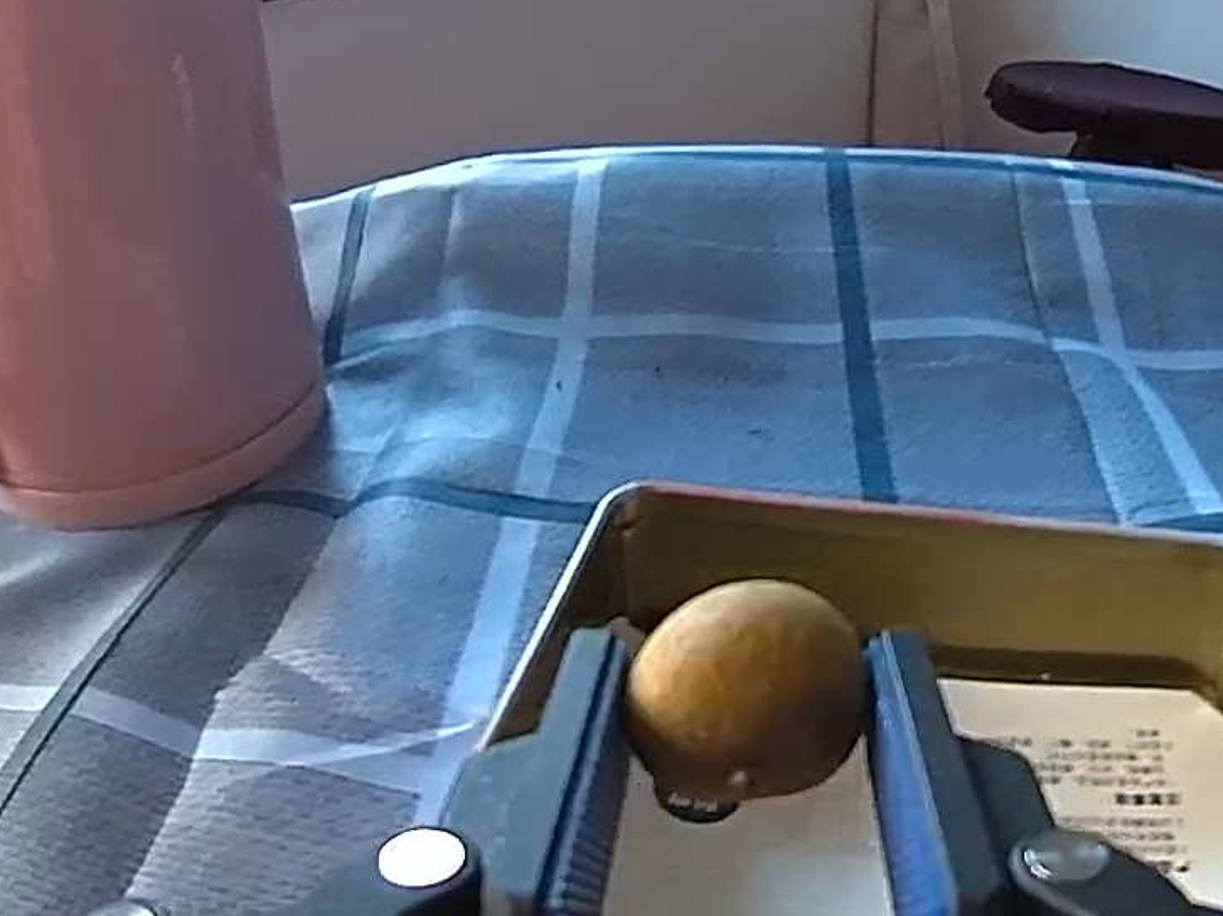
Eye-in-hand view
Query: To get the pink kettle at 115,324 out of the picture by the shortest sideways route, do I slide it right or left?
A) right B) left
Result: B)
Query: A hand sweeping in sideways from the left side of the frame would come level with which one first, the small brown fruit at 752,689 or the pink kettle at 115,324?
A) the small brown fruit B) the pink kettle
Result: B)
